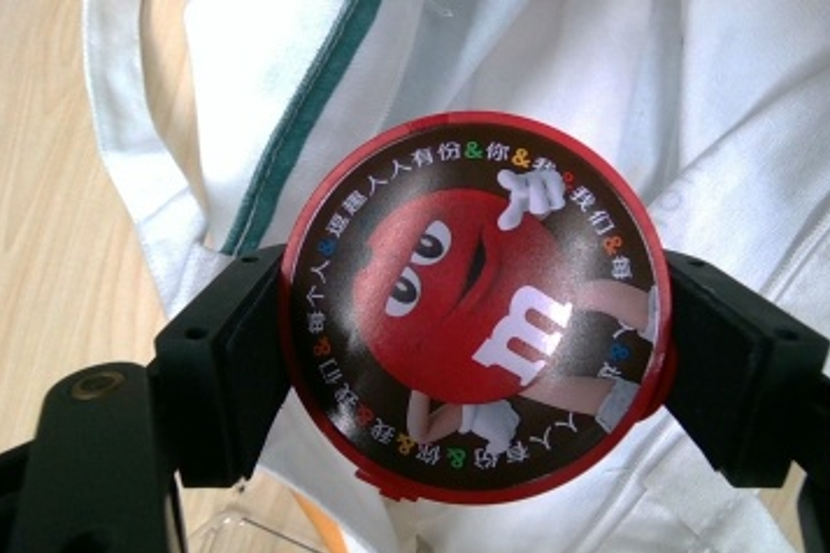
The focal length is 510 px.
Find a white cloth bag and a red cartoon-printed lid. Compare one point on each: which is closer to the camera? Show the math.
White cloth bag: at (747, 105), depth ~ 19.3 cm
Red cartoon-printed lid: at (477, 296), depth ~ 7.6 cm
Compare the depths: 7.6 < 19.3
Closer: red cartoon-printed lid
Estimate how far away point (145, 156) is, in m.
0.194
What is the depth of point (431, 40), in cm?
17.7
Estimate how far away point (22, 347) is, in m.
0.257
